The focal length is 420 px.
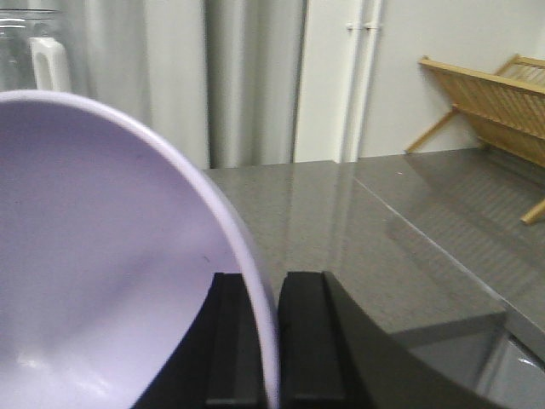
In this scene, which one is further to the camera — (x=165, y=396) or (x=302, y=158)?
(x=302, y=158)

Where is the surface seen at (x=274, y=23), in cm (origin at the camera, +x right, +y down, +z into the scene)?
(0.6, -39.7, 100.7)

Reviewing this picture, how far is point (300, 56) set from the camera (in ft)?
3.408

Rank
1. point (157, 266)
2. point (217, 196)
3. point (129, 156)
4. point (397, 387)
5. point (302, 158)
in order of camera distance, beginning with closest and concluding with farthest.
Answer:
1. point (397, 387)
2. point (217, 196)
3. point (129, 156)
4. point (157, 266)
5. point (302, 158)

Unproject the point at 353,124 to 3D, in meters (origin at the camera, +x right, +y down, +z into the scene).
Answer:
(0.217, -0.174, 1.125)

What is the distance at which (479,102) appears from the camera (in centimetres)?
103.7

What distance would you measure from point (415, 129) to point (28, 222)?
1178 millimetres

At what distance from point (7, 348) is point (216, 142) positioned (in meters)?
0.946

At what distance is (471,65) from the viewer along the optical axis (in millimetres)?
1162

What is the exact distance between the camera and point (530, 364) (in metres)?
0.594

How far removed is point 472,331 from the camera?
0.620 m

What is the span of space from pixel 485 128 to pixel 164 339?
46.88 inches

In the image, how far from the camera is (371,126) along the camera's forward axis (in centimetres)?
115.3

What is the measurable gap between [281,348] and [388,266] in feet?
2.279

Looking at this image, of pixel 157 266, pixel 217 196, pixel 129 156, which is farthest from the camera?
pixel 157 266

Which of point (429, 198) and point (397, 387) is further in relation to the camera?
point (429, 198)

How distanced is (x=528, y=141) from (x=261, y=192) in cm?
63.9

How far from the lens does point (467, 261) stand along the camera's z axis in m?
0.717

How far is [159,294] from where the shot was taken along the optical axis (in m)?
0.151

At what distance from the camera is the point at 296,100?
1081 millimetres

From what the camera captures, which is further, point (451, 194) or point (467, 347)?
point (451, 194)

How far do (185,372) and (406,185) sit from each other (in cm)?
99.9

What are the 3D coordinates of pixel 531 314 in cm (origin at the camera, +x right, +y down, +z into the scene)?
(36.4, 17.5, 59.6)
